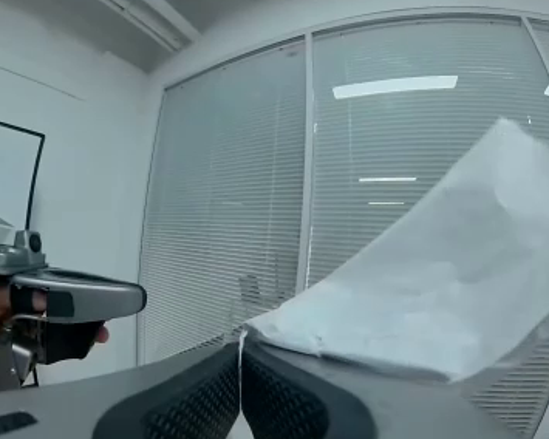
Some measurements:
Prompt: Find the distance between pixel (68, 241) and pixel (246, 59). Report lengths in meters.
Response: Somewhere around 1.597 m.

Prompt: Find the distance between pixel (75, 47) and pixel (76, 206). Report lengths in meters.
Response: Somewhere around 1.158 m.

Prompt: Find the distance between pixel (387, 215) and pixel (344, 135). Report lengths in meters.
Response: Somewhere around 0.384 m.

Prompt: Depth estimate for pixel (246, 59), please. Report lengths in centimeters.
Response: 124.0 cm, roughly.

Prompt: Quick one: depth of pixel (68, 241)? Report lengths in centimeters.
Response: Roughly 113.1 cm from the viewpoint.

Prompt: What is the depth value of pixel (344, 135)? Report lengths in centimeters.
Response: That's 97.9 cm.

